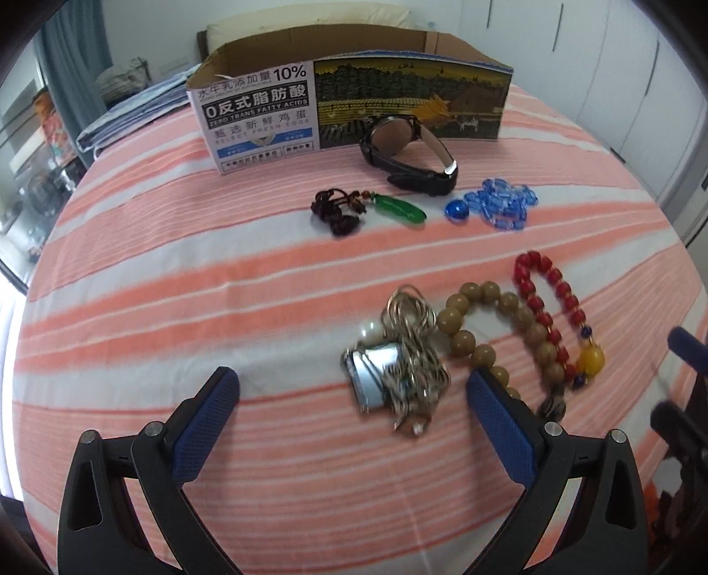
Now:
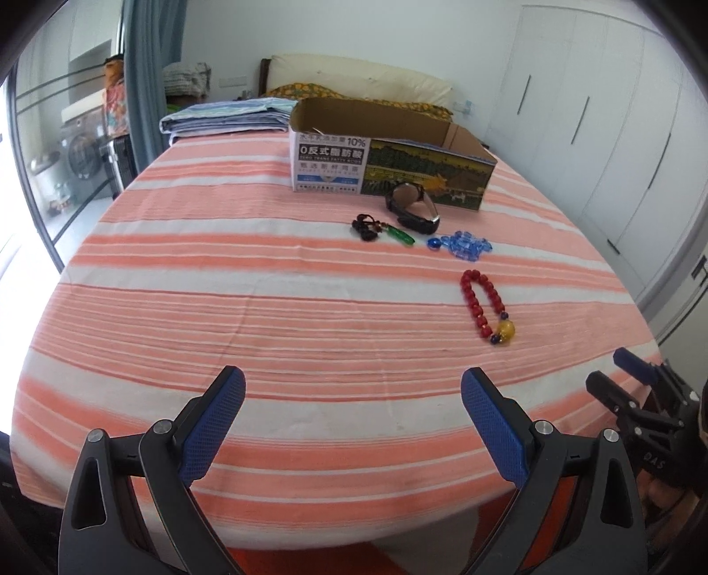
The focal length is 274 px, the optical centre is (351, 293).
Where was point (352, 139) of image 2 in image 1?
[282, 71]
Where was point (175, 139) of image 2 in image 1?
[98, 153]
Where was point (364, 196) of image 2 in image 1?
[328, 150]
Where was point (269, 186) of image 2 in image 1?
[186, 180]
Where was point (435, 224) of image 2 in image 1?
[452, 177]
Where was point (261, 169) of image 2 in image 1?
[180, 156]
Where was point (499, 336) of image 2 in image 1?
[584, 375]
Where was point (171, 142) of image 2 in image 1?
[95, 157]
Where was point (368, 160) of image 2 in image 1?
[318, 95]
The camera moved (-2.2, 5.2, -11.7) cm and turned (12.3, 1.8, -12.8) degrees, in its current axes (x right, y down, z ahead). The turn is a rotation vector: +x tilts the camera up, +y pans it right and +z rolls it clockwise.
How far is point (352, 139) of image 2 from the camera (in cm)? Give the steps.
Match in image 1: (282, 71)
Lens distortion: too large to triangulate
Estimated depth ≈ 27.9 cm
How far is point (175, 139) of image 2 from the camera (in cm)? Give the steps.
Match in image 1: (98, 153)
Lens distortion: too large to triangulate
Estimated depth ≈ 45.4 cm
